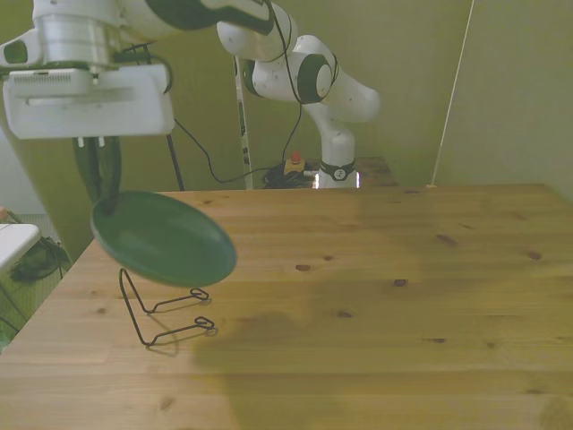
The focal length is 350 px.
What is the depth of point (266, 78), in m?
0.78
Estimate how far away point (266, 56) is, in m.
0.69
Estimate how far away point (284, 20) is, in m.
0.67
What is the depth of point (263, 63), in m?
0.76
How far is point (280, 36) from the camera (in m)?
0.67
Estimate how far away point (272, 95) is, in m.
0.81
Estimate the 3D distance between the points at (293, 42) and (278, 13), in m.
0.08
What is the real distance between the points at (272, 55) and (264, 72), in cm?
7.8
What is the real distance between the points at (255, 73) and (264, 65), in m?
0.04
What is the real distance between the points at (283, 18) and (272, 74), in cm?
12.4
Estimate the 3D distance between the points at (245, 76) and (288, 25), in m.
0.17
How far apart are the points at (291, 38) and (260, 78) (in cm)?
11.9
